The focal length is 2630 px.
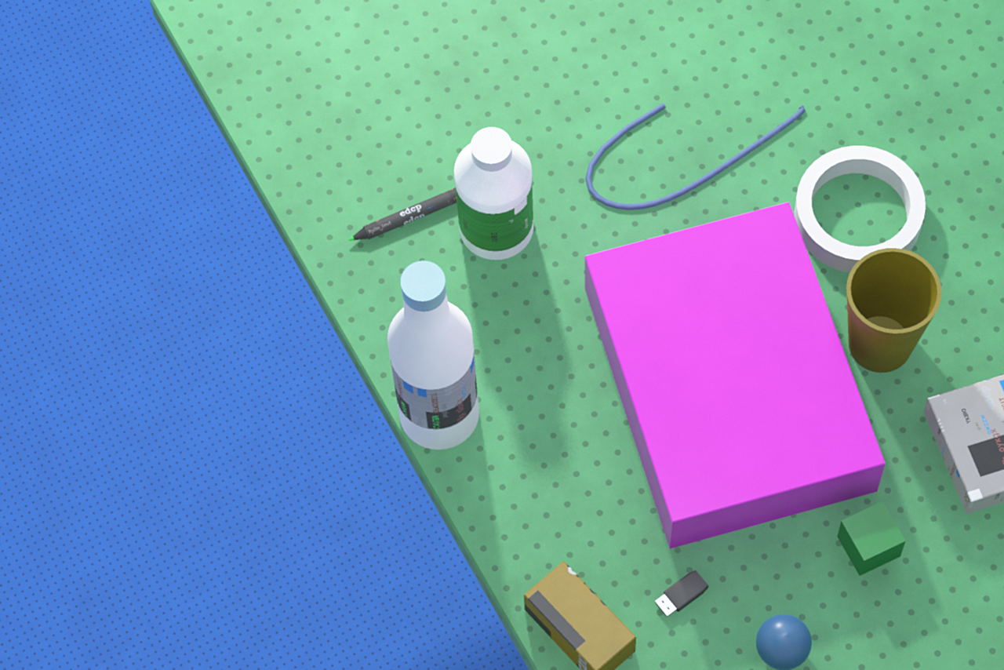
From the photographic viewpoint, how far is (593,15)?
2122 mm

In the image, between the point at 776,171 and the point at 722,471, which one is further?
the point at 776,171

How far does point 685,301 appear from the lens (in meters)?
1.952

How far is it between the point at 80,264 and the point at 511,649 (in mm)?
649

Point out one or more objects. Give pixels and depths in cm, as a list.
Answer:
- box [732, 375]: 192.6 cm
- plug [682, 593]: 191.2 cm

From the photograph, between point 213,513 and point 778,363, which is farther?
point 213,513

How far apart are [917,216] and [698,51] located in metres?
0.230

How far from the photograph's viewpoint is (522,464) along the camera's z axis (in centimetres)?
196.4

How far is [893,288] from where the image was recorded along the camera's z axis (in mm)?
1965

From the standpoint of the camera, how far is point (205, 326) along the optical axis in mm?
2859

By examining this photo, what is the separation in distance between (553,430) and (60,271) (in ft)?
3.494

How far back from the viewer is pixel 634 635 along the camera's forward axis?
73.62 inches

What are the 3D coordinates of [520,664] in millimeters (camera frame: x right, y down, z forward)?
(19, 337, 2693)

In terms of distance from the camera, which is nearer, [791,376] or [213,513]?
[791,376]

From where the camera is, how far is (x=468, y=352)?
1851mm

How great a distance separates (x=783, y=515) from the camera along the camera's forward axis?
1.936 meters

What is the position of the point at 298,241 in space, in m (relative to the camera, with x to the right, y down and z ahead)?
(-0.158, -0.073, 2.045)

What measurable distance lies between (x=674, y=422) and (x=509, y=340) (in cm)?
16.3
